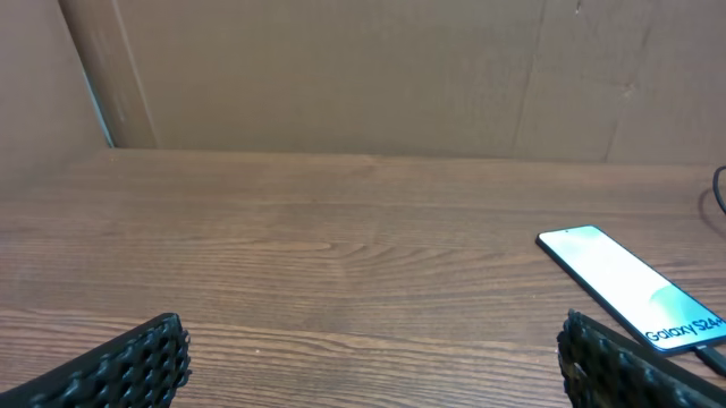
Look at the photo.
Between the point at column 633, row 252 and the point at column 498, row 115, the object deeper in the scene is the point at column 498, row 115.
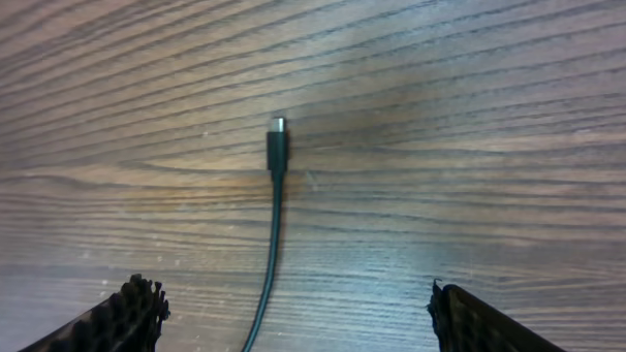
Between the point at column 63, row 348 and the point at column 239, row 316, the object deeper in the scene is the point at column 239, row 316.
